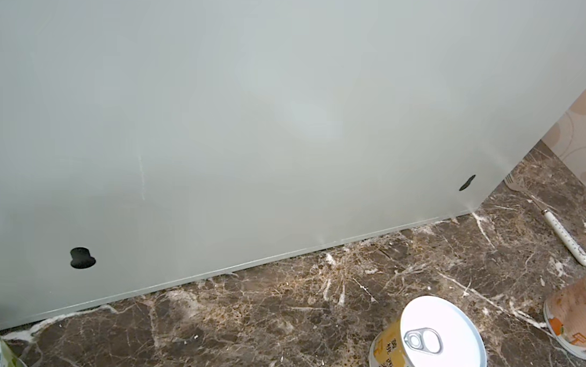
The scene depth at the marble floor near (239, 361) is 28.3 centimeters.
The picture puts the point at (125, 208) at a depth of 22.6 centimeters.
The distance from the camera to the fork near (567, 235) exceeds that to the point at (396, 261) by 8.6 centimeters.
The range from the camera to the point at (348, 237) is 38.4 centimeters.
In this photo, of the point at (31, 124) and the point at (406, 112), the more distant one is the point at (406, 112).
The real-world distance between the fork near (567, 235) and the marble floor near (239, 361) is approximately 47.3 centimeters.
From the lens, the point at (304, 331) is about 31.3 centimeters away.
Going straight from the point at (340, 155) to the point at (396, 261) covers 17.6 centimeters.
